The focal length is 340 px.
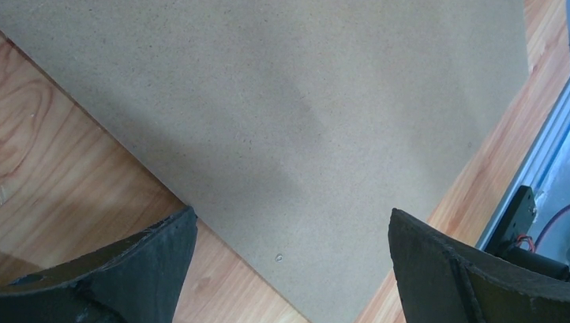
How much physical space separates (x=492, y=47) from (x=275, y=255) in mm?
243

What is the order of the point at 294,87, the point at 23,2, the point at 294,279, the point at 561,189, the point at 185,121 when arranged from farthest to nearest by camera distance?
the point at 561,189
the point at 294,279
the point at 294,87
the point at 185,121
the point at 23,2

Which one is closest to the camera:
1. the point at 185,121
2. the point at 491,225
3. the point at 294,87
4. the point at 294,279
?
the point at 185,121

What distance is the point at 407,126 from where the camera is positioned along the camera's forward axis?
0.229 m

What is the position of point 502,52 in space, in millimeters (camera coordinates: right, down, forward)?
(186, -93, 289)

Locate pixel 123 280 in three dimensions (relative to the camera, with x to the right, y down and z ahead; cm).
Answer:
(-4.1, 3.1, 8.6)

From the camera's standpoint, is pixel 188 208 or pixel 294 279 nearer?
pixel 188 208

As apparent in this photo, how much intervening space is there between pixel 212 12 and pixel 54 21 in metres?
0.054

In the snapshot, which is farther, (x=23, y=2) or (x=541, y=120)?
(x=541, y=120)

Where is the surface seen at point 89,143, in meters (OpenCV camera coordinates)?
(-0.070, -0.006, 0.123)

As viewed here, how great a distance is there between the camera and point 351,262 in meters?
0.227

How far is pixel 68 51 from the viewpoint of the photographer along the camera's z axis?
4.45 inches

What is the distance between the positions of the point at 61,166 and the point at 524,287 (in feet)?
0.458

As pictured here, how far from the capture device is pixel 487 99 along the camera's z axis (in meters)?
0.291

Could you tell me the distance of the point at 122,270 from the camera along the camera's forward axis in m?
0.086

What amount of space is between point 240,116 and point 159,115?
35mm

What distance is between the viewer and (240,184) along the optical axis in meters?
0.161

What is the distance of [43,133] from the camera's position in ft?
0.377

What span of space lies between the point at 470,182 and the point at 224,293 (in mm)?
251

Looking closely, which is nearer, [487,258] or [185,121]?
[487,258]

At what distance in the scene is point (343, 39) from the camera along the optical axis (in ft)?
0.589

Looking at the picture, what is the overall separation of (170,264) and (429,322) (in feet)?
0.288

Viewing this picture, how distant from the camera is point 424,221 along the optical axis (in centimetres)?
27.5
